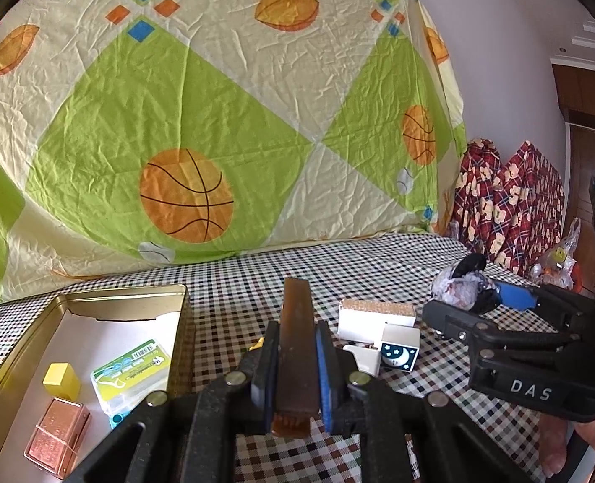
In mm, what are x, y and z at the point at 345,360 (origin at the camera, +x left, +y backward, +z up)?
(-18, -87, -44)

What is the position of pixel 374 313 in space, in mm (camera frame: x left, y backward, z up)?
(-74, -231, -68)

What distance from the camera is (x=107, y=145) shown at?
29.1 centimetres

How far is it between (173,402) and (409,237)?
1.921 feet

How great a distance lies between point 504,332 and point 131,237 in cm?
46.4

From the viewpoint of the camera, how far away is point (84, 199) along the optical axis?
29.7cm

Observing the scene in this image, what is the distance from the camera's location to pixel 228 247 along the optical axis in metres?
0.440

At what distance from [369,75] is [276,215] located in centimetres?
36.9

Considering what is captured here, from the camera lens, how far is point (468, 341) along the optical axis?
10.7 centimetres

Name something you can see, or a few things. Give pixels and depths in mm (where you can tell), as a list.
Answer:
- green-labelled pack [130,374]: 150 mm
- comb [298,346]: 100 mm
- yellow block [62,378]
- copper-coloured case [57,437]
- checked tablecloth [237,288]: 360 mm
- small white boxes [378,325]: 231 mm

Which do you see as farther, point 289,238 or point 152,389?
point 289,238

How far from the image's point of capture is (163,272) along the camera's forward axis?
40.7 centimetres

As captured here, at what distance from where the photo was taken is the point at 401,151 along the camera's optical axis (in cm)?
54.5

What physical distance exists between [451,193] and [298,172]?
0.552m

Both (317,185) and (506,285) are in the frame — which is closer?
(506,285)

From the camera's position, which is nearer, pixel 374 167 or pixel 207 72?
pixel 207 72

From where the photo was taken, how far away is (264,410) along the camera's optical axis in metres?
0.064

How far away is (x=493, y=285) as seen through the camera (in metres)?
0.152
